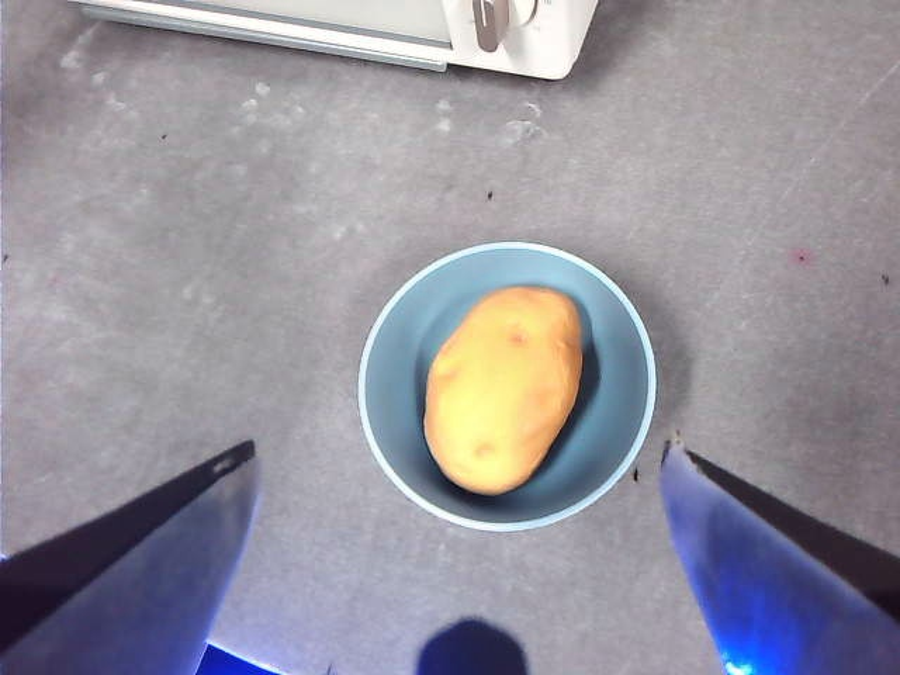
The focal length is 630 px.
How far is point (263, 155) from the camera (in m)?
0.391
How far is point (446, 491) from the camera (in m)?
0.272
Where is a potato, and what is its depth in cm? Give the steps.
Position in the image: (504, 376)
Edges: (454, 481), (550, 290)
Size in the image = √((550 − 454)² + (481 − 290)²) = 214 px
Actual size ≈ 9.3 cm
Distance = focal length × actual size / size in the image = 630 × 9.3 / 214 = 27.4 cm
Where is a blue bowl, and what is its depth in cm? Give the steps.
Position in the image: (595, 449)
Edges: (359, 386), (654, 386)
Size in the image = 654 − 359 = 295 px
Actual size ≈ 12.2 cm
Distance = focal length × actual size / size in the image = 630 × 12.2 / 295 = 26.1 cm
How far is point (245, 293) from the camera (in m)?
0.359
